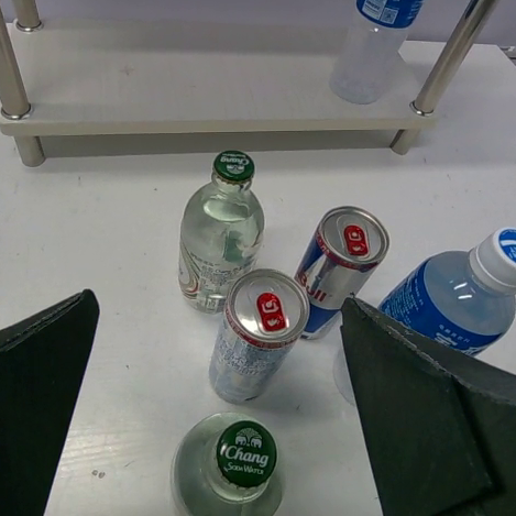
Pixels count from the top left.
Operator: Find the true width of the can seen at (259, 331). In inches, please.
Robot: 1.8 inches.
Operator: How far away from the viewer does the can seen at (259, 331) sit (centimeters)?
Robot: 25.8 centimeters.
